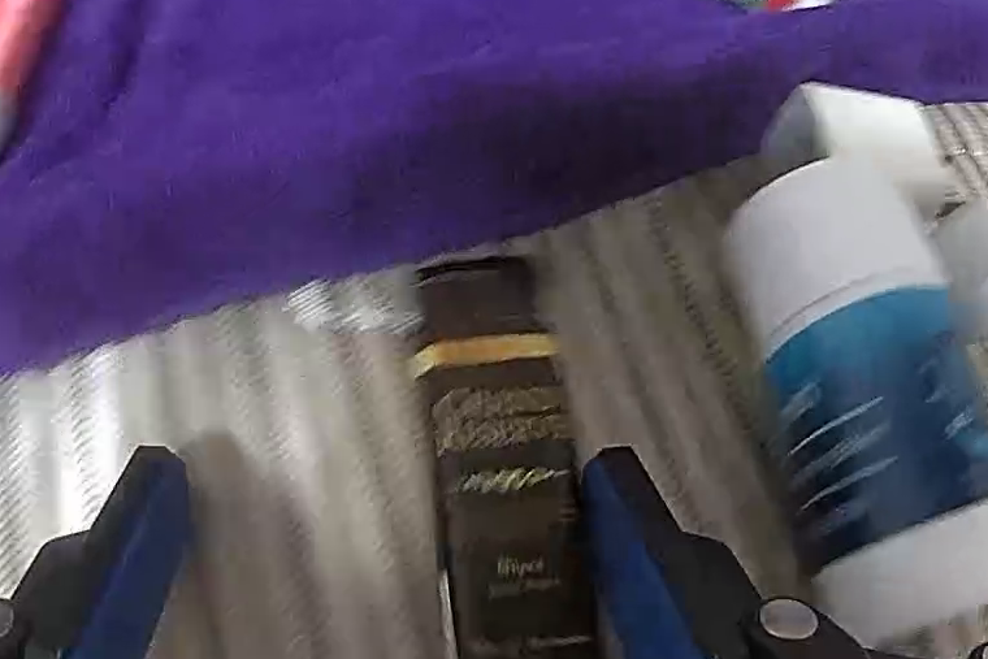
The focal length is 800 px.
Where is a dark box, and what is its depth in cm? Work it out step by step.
Pixel: (510, 499)
Edges: (433, 500), (579, 484)
Span in the image = √((579 - 433)² + (500 - 484)²) = 147 px
Physical span ≈ 2.1 cm
Distance = focal length × physical span / span in the image = 800 × 2.1 / 147 = 11.4 cm
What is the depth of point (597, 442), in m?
0.126
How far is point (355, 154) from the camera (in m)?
0.118
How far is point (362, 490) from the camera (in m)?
0.123
